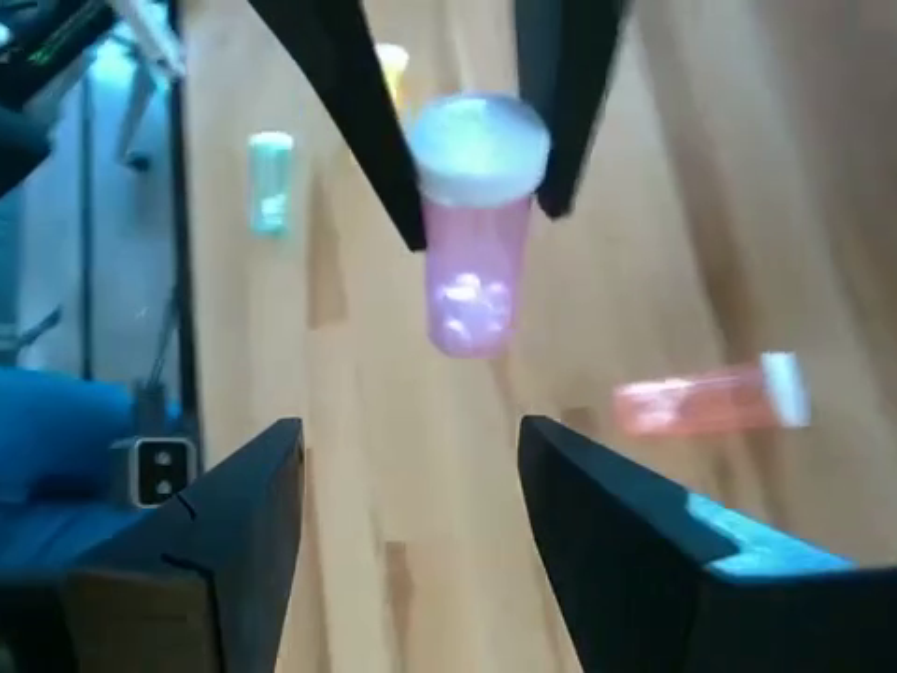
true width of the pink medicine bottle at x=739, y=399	2.4 centimetres
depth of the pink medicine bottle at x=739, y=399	23.6 centimetres
